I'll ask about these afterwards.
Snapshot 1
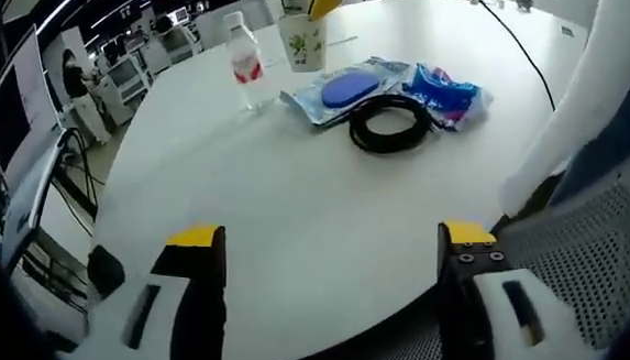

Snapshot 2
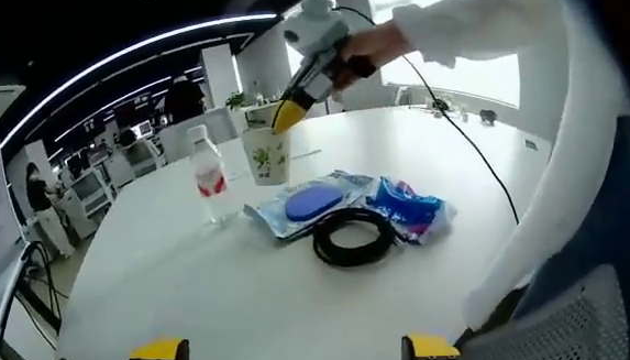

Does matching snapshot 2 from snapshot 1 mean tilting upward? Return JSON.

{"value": "yes"}

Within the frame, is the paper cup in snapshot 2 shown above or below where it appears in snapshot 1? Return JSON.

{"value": "below"}

